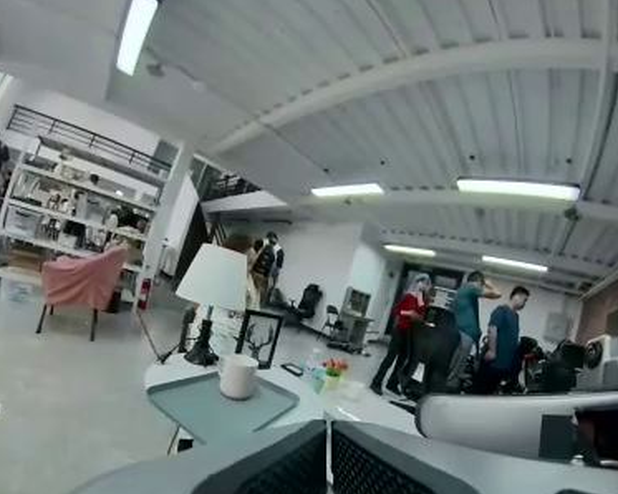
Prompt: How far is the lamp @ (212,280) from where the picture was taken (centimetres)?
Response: 66.3

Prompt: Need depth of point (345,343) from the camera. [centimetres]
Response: 466.8

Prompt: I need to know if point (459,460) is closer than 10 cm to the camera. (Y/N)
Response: Y

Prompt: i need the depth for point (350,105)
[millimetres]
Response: 2488

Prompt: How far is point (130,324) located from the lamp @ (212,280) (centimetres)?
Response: 271.5

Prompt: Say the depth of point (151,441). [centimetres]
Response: 91.7

